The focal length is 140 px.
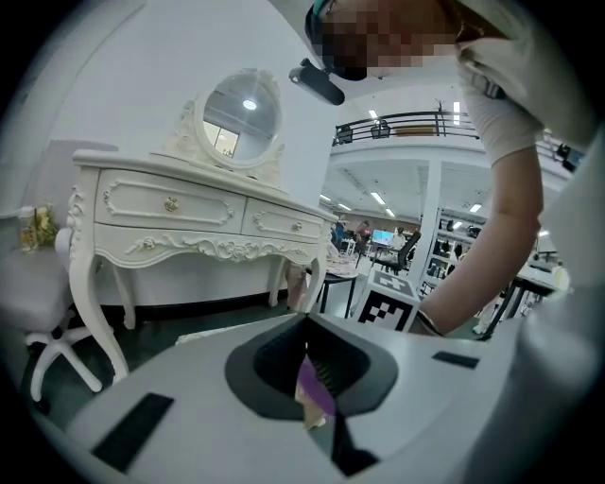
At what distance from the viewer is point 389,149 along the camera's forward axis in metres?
2.232

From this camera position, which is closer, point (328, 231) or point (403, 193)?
point (328, 231)

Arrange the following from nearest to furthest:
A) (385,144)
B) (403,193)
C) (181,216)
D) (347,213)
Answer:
1. (181,216)
2. (385,144)
3. (403,193)
4. (347,213)

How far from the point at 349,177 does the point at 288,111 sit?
3610 mm

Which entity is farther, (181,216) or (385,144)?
(385,144)

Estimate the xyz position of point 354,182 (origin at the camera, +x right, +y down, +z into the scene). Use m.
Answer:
(1.646, -1.874, 4.151)

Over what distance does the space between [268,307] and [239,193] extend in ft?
3.129

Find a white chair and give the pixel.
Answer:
(37, 293)

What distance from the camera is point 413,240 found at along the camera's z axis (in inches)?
66.74

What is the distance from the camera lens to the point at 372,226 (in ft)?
17.274

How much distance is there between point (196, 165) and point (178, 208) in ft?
1.147

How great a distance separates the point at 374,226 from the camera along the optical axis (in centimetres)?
526.0

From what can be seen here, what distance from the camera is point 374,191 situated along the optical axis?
14.324 ft

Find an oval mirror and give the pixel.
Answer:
[240, 117]

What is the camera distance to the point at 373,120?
2548mm

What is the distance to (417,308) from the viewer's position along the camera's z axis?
0.121m

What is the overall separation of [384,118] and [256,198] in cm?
389.5

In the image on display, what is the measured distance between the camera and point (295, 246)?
57.8 cm

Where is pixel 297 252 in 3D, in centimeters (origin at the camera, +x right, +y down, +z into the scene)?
(-2.2, 4.4, 59.3)
